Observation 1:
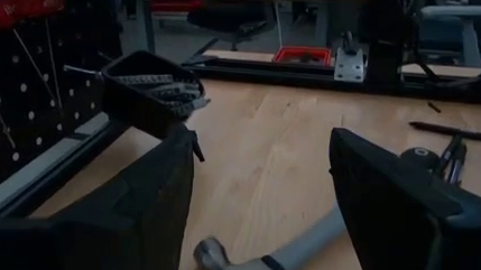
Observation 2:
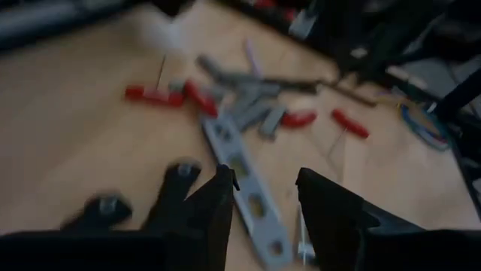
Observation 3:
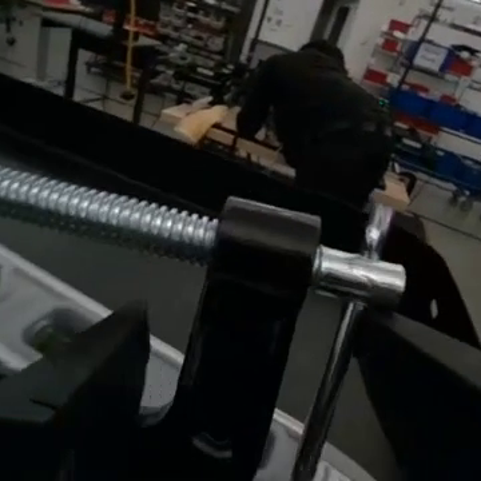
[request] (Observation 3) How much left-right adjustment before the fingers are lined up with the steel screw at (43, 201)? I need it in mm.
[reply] 45 mm to the left or so.
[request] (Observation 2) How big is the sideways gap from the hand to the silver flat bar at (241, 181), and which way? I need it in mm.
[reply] Roughly 12 mm to the left for the silver flat bar at (241, 181).
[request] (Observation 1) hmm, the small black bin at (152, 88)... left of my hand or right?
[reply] The answer is left.
